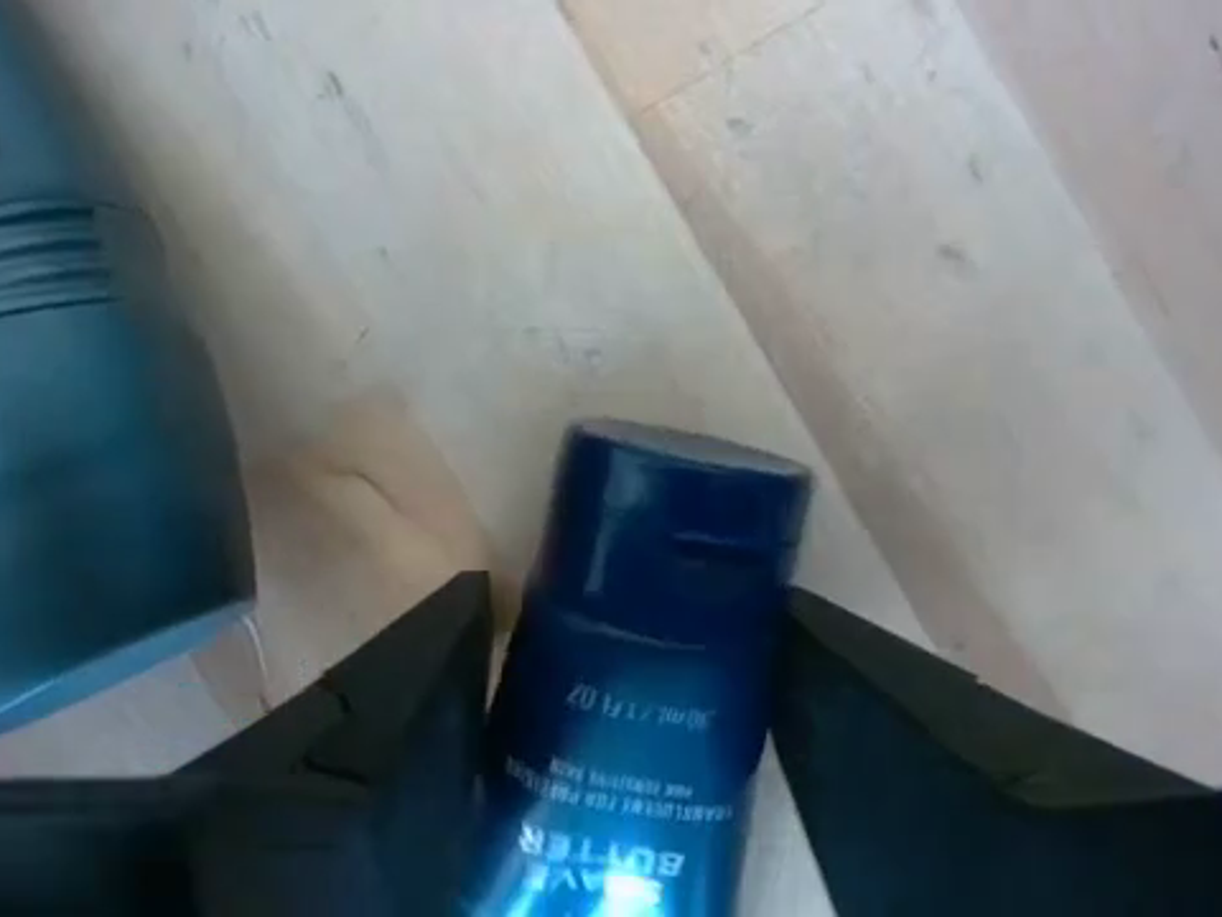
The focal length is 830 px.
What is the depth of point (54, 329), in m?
0.077
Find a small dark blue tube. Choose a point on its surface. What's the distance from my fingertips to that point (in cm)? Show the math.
Where the fingertips would meet: at (626, 612), depth ~ 11.0 cm
Small dark blue tube: at (658, 635), depth ~ 8.4 cm
Forward = object depth - fingertip depth = 8.4 - 11.0 = -2.6 cm
Right of the fingertips ~ 0.1 cm
Down from the fingertips ~ -0.2 cm
Straight-line distance = sqrt(forward**2 + right**2 + down**2) = sqrt((-2.6)**2 + 0.1**2 + (-0.2)**2) = 2.6 cm
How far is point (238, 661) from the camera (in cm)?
11.6
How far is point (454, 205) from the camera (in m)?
0.112
